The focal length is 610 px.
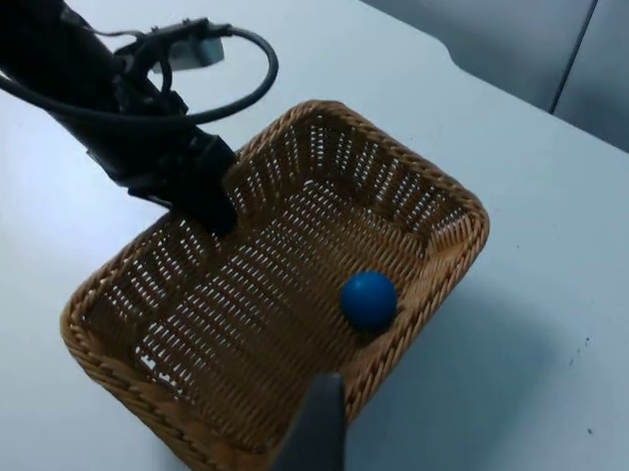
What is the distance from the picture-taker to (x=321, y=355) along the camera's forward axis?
0.48m

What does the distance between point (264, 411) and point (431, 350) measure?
14.8cm

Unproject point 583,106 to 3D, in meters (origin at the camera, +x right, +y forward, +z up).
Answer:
(0.309, 0.713, 0.149)

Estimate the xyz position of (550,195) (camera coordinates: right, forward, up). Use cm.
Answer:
(23.3, 60.7, 4.0)

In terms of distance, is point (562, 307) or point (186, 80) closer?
point (562, 307)

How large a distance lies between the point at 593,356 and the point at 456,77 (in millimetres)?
361

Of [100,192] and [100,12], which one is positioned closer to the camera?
[100,192]

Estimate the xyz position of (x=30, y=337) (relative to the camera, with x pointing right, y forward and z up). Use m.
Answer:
(-0.237, 0.510, -0.086)

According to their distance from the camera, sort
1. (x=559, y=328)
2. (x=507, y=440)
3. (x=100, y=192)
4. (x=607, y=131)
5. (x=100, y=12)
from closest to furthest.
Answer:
(x=507, y=440), (x=559, y=328), (x=100, y=192), (x=607, y=131), (x=100, y=12)

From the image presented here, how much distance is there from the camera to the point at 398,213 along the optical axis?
54.2 cm

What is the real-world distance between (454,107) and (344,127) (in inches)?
8.44

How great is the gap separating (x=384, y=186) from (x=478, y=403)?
0.643ft

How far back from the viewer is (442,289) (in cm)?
41.9

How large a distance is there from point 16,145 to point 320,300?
1.234ft

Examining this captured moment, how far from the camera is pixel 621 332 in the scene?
1.688ft

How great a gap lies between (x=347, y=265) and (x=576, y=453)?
22.9 cm

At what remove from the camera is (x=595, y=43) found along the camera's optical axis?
659mm

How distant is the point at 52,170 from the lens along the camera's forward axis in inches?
24.63

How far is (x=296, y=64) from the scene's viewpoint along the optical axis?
731mm

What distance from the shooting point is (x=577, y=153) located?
64.2 cm

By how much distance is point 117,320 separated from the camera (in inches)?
18.13

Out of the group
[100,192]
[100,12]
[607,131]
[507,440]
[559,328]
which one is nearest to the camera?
[507,440]

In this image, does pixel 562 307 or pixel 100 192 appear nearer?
pixel 562 307
